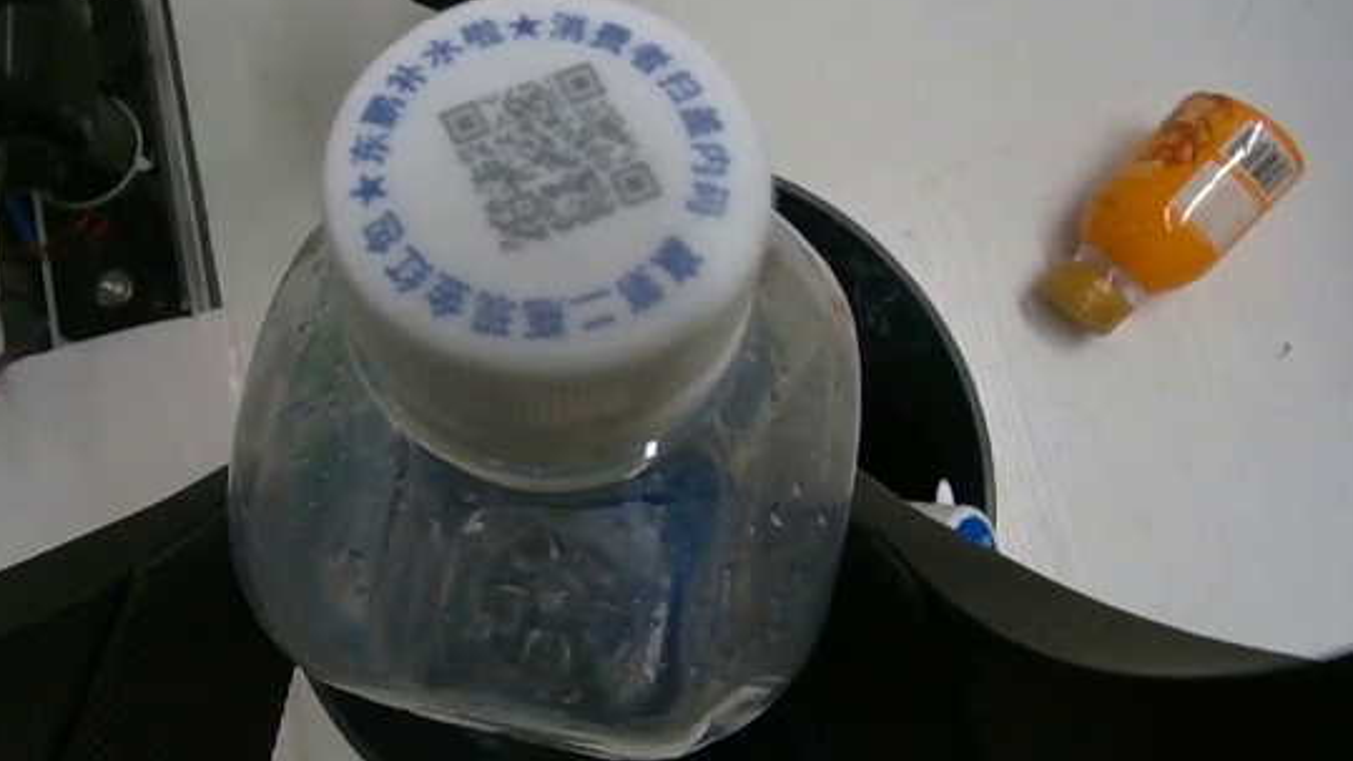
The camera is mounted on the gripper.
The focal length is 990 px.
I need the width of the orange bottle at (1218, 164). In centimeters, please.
5.9 cm
